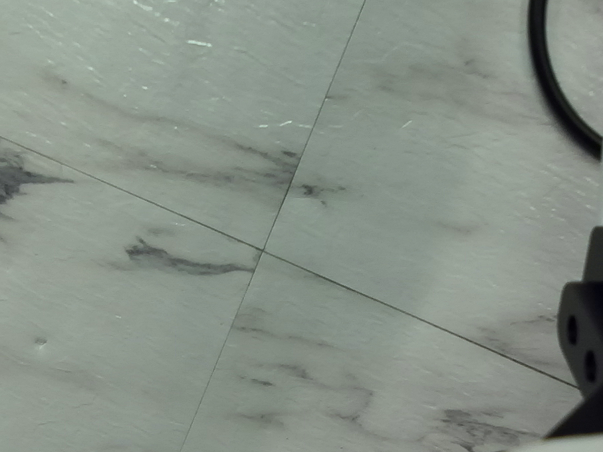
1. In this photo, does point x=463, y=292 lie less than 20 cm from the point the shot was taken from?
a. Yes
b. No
b
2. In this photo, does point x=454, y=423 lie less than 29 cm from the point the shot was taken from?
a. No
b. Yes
a
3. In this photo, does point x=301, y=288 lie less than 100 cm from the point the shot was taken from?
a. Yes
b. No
a
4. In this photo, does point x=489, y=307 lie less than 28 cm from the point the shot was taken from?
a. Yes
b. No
b
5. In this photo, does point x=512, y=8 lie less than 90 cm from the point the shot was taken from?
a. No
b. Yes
b
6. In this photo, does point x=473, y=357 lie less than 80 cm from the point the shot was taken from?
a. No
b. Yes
b
